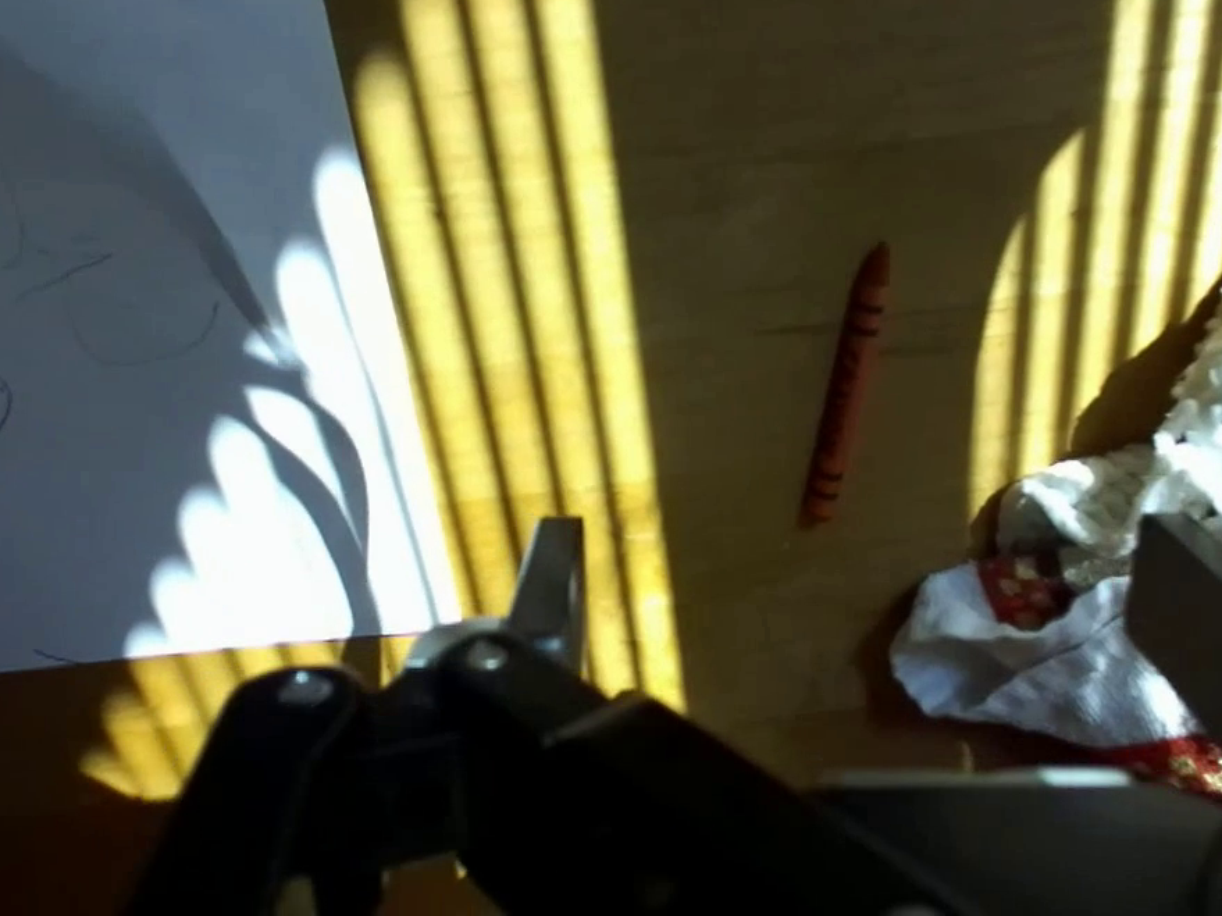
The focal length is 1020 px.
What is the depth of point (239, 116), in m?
0.24
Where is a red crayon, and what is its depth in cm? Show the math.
Location: (847, 389)
Endpoints: (814, 526), (880, 241)
Span in the image = sqrt((880 - 814)^2 + (526 - 241)^2) = 293 px
Physical span: about 8.8 cm
Distance = focal length * physical span / span in the image = 1020 * 8.8 / 293 = 30.6 cm
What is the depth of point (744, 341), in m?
0.28
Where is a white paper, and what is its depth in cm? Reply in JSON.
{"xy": [56, 235], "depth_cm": 25.5}
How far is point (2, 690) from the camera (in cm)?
31.6
